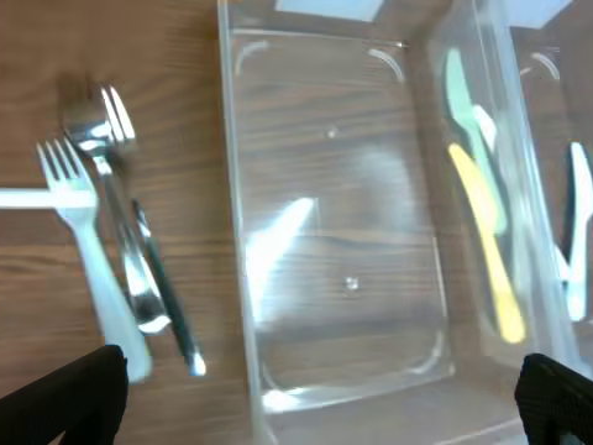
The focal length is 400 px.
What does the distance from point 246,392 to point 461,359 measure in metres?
0.172

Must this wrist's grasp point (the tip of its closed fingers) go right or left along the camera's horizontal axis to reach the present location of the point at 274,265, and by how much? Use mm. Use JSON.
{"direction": "left", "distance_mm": 21}

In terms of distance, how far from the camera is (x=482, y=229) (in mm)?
325

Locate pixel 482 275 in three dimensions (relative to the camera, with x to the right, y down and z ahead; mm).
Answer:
(155, 44, 323)

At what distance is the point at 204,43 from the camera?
0.315m

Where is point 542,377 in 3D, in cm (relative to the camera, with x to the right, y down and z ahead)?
(5.3, 3.3, 8.1)

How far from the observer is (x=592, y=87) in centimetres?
38.2

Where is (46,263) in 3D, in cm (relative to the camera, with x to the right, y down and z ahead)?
(-15.8, 2.6, 26.3)

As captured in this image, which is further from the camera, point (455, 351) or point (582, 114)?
point (582, 114)

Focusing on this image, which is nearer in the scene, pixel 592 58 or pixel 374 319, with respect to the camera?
pixel 374 319

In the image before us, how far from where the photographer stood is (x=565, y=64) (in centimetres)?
39.9

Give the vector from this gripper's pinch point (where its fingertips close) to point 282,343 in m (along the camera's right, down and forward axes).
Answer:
(-0.015, 0.052, 0.193)

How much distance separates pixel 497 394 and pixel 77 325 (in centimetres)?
30.1

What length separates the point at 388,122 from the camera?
341 mm

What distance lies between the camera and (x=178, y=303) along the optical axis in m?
0.276

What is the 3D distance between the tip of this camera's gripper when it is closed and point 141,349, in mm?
203

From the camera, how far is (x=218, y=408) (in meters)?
0.270

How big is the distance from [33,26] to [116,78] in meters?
0.062

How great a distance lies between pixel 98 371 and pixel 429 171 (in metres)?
0.310

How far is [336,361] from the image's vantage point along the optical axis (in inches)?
11.60

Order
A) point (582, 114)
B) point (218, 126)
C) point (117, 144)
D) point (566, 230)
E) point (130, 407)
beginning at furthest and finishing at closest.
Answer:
point (582, 114)
point (566, 230)
point (218, 126)
point (117, 144)
point (130, 407)

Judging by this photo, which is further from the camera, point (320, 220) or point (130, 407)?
point (320, 220)

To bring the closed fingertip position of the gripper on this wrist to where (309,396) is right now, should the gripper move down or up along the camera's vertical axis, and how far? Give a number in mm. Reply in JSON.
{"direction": "down", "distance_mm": 90}

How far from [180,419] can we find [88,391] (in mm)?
207

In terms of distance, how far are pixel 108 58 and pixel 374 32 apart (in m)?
0.212

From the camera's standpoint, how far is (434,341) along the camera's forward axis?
0.316 m

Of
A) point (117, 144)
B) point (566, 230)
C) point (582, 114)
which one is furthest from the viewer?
point (582, 114)
